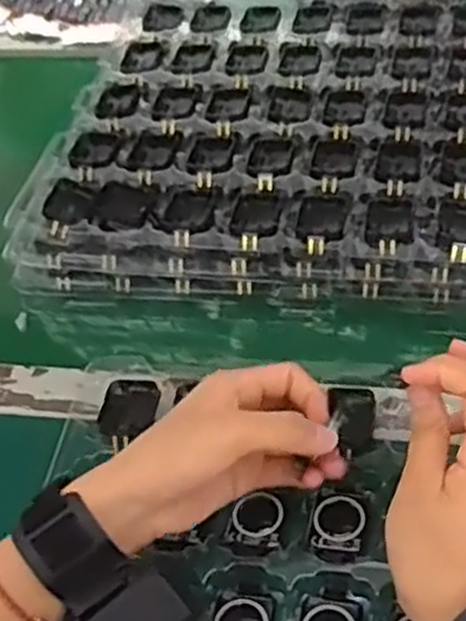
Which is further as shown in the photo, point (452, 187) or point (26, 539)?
point (452, 187)

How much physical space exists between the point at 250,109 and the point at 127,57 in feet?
0.458

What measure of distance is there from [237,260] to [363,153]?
0.413ft

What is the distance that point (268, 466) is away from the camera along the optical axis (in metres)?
0.407

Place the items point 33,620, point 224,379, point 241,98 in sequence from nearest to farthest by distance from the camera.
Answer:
point 33,620
point 224,379
point 241,98

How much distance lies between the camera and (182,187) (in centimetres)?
57.7

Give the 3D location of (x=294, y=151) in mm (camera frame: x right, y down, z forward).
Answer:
(47, -117, 587)

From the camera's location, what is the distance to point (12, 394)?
1.734 feet

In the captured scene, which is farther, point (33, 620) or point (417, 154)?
point (417, 154)

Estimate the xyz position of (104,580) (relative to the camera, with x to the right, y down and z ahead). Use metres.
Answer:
(-0.060, 0.125, 0.351)

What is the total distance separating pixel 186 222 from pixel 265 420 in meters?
0.220

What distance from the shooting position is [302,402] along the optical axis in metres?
0.402

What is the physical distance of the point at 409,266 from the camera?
51.6 cm

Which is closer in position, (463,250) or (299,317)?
(463,250)

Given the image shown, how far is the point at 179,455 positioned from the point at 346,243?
0.716ft

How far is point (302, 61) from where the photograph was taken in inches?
26.37

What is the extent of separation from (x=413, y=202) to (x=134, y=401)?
232mm

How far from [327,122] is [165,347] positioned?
21.3 cm

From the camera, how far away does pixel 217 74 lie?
2.214 ft

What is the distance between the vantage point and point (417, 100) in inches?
24.15

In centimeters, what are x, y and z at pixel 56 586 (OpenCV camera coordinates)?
(-8.0, 12.5, 34.4)

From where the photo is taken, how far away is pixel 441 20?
2.247ft

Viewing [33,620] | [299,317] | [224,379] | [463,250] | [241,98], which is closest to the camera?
[33,620]
